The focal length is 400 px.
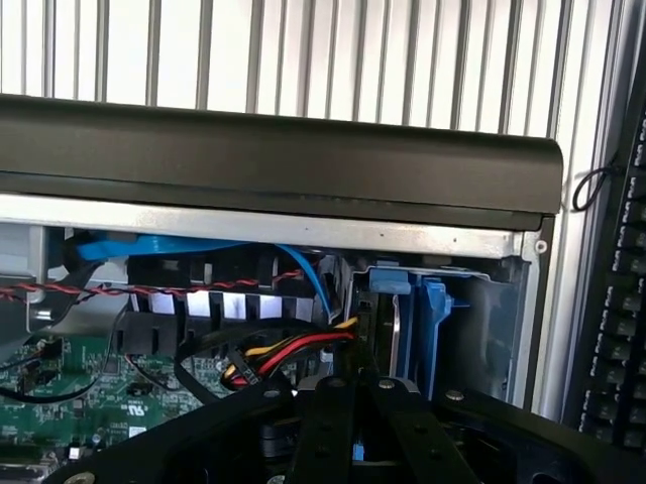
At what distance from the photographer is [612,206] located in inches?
12.54

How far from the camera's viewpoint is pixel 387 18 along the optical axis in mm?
317

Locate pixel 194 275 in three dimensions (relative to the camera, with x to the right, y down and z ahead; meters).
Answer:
(-0.069, 0.016, 0.212)

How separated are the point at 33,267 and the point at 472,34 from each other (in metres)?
0.34

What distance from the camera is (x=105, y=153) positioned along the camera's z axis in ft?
0.48

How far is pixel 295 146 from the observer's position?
14.6 centimetres

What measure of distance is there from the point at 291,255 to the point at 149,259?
8.1 cm

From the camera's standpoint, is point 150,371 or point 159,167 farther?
point 150,371

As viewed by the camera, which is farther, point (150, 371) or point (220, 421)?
point (150, 371)

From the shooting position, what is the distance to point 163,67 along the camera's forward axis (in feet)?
1.04

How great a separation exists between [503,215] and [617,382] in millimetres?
247

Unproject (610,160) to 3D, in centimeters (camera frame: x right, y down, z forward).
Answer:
(23.8, -7.1, 32.5)

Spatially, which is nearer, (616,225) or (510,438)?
(510,438)

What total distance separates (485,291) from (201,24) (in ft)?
0.96

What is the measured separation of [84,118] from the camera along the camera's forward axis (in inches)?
5.74

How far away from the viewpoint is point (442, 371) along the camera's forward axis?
220mm

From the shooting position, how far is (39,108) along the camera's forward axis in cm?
14.7
